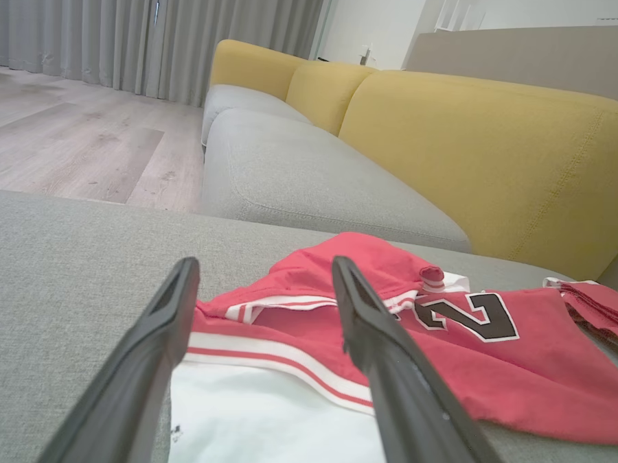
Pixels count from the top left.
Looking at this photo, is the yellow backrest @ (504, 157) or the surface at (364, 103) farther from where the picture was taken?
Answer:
the surface at (364, 103)
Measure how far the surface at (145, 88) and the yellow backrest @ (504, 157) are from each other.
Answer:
331.0 cm
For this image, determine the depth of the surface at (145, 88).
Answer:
312.3 cm
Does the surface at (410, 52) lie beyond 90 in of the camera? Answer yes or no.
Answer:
no
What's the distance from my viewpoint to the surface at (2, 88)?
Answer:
197.6 cm
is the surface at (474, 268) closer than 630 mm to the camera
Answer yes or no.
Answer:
yes
